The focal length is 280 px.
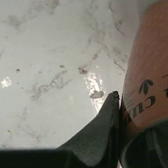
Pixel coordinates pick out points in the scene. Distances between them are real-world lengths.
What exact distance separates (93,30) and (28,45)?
4.4 centimetres

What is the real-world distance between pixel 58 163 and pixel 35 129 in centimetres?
21.3

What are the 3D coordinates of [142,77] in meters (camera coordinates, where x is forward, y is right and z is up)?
(0.109, 0.023, 0.003)

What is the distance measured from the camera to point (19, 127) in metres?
0.249

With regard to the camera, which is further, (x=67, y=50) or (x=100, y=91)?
(x=100, y=91)

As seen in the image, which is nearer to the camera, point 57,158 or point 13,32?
point 57,158

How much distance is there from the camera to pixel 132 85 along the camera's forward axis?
0.113 meters

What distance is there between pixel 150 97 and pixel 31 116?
15.5 centimetres

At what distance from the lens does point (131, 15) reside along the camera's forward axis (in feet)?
0.546

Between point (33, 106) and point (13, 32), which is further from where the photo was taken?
point (33, 106)

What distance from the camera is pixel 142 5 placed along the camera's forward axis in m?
0.161

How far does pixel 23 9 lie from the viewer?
0.172 meters

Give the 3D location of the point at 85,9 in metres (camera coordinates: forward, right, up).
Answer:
(0.167, 0.001, 0.045)

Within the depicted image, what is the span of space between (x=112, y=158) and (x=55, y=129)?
0.548ft

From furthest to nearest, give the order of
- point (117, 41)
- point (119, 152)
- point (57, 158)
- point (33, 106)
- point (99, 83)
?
point (33, 106), point (99, 83), point (117, 41), point (119, 152), point (57, 158)

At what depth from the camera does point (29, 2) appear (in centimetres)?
16.8

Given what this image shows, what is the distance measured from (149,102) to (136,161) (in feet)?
0.106

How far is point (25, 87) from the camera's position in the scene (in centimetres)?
21.6

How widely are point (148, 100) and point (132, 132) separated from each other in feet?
0.042

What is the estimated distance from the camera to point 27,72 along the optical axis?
0.675 ft

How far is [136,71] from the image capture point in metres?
0.116

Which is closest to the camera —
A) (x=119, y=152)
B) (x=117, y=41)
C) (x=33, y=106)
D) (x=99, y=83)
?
(x=119, y=152)

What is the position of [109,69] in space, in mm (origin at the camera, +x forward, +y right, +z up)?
(197, 18, 10)
